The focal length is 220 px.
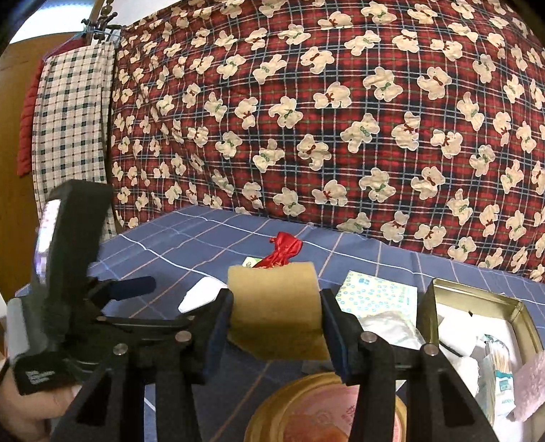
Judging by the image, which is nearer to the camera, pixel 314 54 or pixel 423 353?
pixel 423 353

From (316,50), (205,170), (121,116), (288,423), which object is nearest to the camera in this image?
(288,423)

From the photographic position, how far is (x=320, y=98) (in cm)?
38.6

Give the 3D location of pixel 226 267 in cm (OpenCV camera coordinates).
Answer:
(-7.4, 7.4, 34.3)

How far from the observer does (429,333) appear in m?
0.161

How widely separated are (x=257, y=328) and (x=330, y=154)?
39.0 centimetres

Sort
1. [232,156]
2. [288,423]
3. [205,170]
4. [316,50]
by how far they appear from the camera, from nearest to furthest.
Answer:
1. [288,423]
2. [316,50]
3. [232,156]
4. [205,170]

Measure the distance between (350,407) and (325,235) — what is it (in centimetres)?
38.5

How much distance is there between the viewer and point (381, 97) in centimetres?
33.3

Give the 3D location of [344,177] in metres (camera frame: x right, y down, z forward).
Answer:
(0.147, -0.090, 0.429)

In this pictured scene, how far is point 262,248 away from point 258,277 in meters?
0.290

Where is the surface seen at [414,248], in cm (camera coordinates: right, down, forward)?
(32.1, 5.8, 42.2)

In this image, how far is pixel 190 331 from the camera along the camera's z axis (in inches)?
3.07

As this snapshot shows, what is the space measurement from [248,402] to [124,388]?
0.146 meters

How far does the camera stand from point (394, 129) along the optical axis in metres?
0.348

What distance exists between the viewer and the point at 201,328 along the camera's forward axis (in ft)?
0.264

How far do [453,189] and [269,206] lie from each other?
431mm

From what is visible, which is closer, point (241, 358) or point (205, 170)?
point (241, 358)

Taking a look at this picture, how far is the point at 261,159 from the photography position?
1.613 feet

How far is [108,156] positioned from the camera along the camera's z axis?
0.740 m

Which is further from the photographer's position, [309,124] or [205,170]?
[205,170]

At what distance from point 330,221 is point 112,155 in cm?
90.8

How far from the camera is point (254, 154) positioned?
19.49 inches
